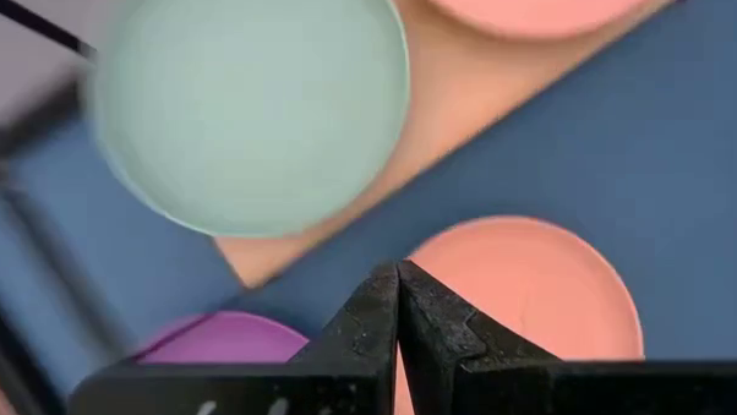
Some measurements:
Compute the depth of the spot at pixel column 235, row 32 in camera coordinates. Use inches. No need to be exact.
11
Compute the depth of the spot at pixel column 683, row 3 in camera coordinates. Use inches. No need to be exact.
13
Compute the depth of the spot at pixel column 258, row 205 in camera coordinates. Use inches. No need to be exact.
11
